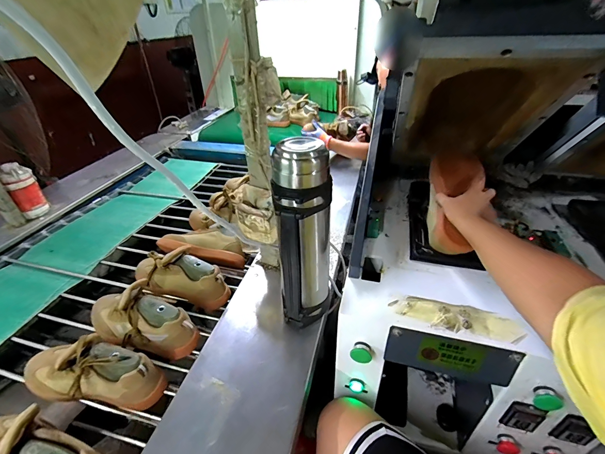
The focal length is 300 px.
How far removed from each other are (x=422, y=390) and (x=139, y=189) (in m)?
1.325

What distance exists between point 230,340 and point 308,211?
0.351m

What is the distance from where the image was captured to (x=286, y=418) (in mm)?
550

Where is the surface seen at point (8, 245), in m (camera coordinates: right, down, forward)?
(-0.997, 0.064, 1.029)

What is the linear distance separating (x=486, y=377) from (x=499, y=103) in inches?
20.35

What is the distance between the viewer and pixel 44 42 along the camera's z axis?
0.194 meters

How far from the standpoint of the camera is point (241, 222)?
735 mm

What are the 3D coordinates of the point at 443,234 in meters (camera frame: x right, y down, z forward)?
(0.288, 0.015, 0.622)

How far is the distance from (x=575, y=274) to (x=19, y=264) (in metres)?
1.336

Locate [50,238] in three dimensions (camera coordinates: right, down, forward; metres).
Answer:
(-0.868, 0.040, 1.049)

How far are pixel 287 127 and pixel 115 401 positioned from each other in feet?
5.610

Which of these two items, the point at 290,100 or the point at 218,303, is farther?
the point at 290,100

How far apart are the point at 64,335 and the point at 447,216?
52.39 inches

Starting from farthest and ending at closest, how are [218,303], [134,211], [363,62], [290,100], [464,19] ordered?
[290,100] > [363,62] > [134,211] > [218,303] > [464,19]

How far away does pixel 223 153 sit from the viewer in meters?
1.644

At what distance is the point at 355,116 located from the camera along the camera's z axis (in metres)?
1.913

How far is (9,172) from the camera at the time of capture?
100.0 cm

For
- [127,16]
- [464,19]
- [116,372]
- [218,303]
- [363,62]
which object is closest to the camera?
[127,16]

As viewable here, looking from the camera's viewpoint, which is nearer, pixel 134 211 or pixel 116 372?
pixel 116 372

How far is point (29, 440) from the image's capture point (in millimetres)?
457

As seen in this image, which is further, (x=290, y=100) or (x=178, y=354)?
(x=290, y=100)

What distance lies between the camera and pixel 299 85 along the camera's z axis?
6.717 ft

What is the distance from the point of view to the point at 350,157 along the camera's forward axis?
1.426 m
